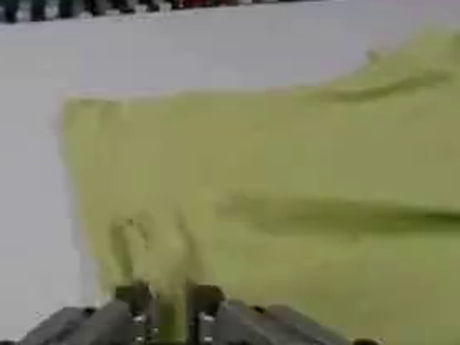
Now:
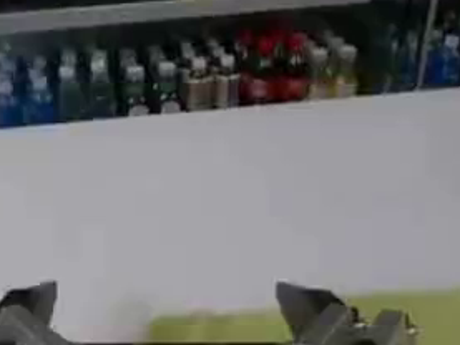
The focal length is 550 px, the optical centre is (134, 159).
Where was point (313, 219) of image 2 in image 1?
[183, 71]
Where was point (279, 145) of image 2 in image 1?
[172, 34]
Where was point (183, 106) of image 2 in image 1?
hidden
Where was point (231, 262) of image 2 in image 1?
[126, 91]
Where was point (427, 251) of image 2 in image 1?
[250, 83]
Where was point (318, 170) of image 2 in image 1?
[194, 47]
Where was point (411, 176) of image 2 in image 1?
[256, 49]
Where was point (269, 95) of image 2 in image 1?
hidden
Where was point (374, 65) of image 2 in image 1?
hidden
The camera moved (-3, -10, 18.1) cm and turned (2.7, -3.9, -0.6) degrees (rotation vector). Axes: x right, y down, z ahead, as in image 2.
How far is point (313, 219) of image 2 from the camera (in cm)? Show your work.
Match in image 1: (183, 71)
Lens distortion: small
With the camera's turn undone = (183, 71) rotated by (-2.7, 3.9, 0.6) degrees = (221, 97)
Shift in y = 97 − 219 = -122 px
Pixels from centre = 97 − 159 = -62 px
Depth = (focal length × move down − pixels from centre × move ahead) ÷ shift = (550 × (-10) − (-62) × 18.1) ÷ (-122) = (-5500 − (-1122.2)) ÷ (-122) = -4377.8 ÷ (-122) = 35.9 cm
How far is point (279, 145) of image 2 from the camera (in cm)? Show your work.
Match in image 1: (172, 34)
Lens distortion: small
With the camera's turn undone = (172, 34) rotated by (-2.7, 3.9, 0.6) degrees = (210, 61)
Shift in y = 61 − 145 = -84 px
Pixels from centre = 61 − 159 = -98 px
Depth = (focal length × move down − pixels from centre × move ahead) ÷ shift = (550 × (-10) − (-98) × 18.1) ÷ (-84) = (-5500 − (-1773.8)) ÷ (-84) = -3726.2 ÷ (-84) = 44.4 cm
